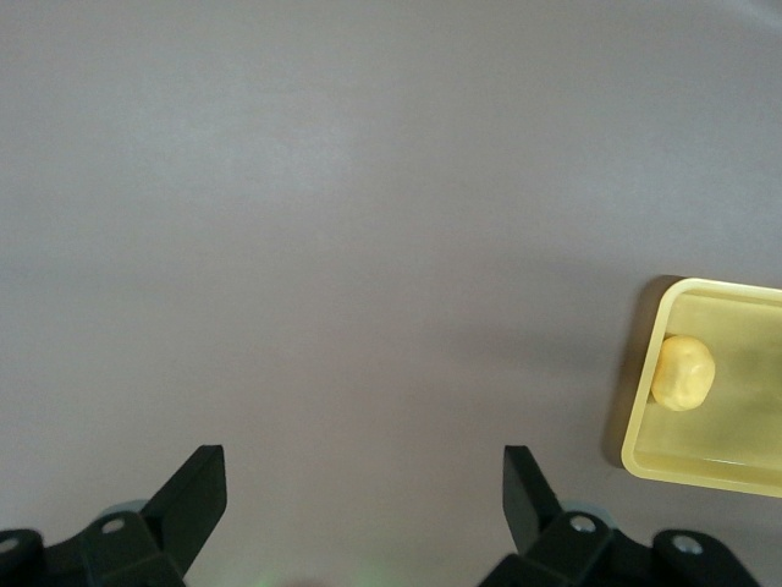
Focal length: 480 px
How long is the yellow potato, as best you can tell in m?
0.088 m
